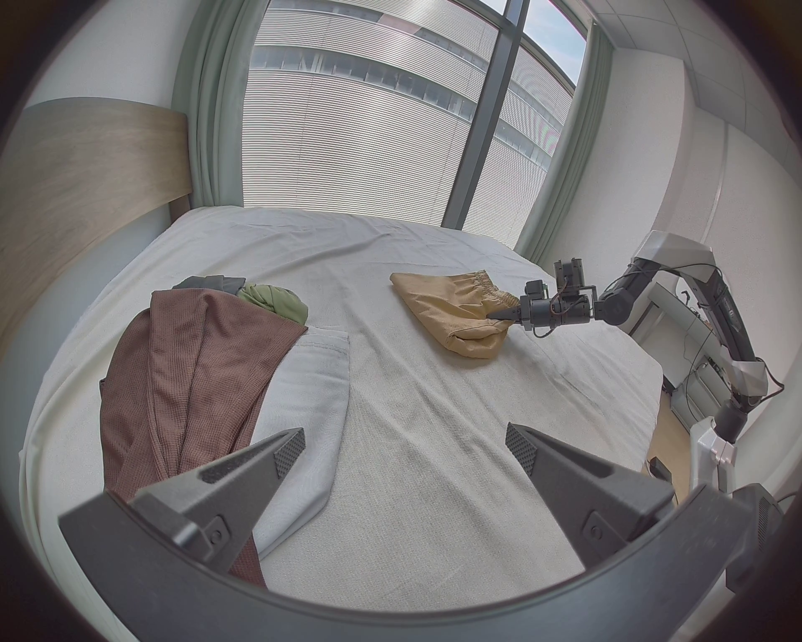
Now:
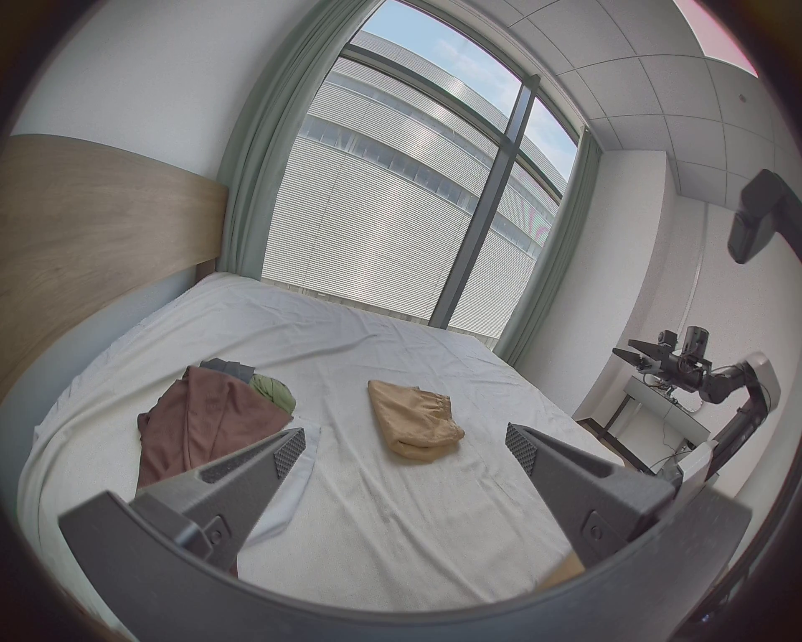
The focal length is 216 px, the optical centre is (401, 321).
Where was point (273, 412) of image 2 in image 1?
[277, 325]
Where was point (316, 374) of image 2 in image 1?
[329, 277]
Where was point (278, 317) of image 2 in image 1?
[270, 231]
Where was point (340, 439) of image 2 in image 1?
[378, 348]
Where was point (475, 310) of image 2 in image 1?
[491, 208]
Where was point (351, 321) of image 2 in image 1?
[357, 226]
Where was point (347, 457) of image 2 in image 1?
[394, 369]
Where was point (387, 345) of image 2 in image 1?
[405, 243]
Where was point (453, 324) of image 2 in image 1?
[468, 224]
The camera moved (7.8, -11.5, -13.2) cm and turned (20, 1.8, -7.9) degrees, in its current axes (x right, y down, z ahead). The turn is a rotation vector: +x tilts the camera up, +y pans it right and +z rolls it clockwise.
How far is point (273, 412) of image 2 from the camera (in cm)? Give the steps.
Match in image 1: (277, 325)
Lens distortion: too large to triangulate
Estimated depth ≈ 39.0 cm
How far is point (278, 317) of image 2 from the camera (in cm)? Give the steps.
Match in image 1: (270, 231)
Lens distortion: too large to triangulate
Estimated depth ≈ 84.0 cm
